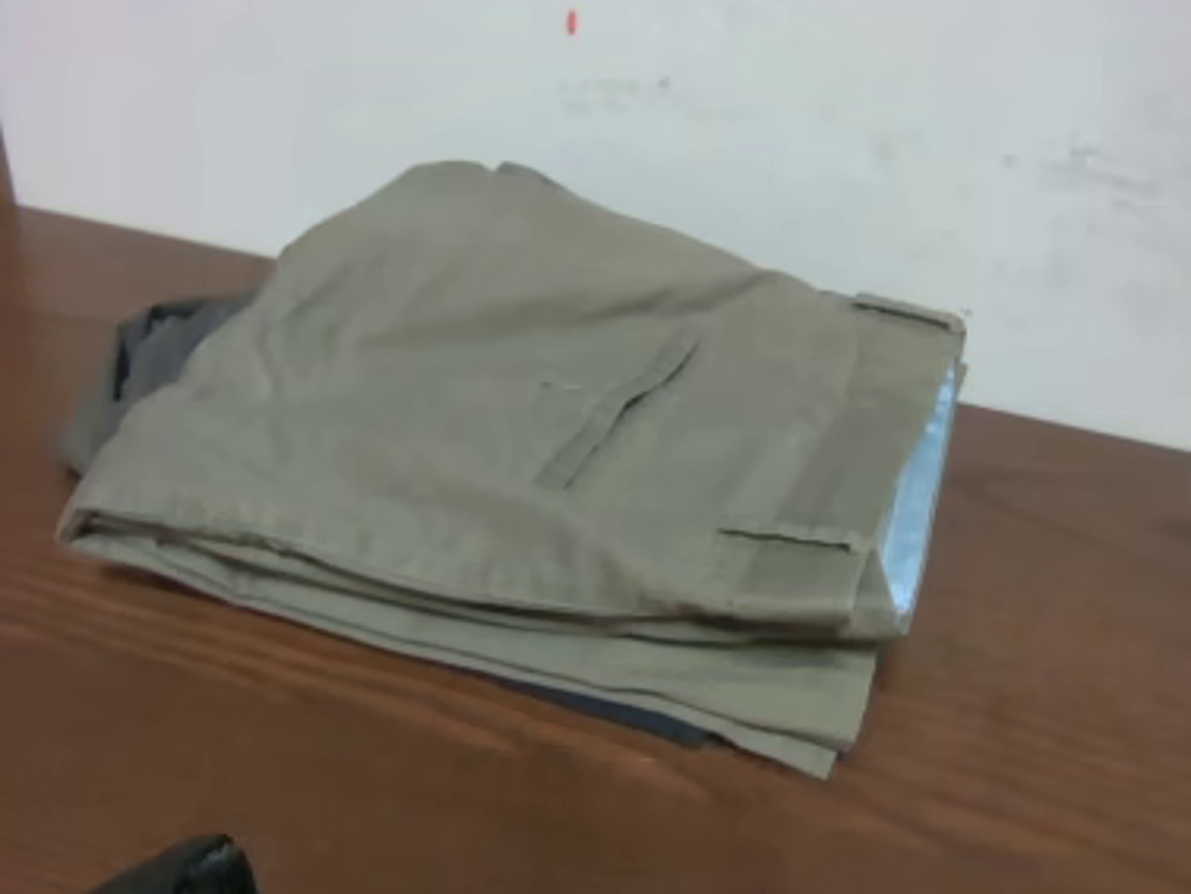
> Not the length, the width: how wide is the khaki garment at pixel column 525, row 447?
26.0 cm
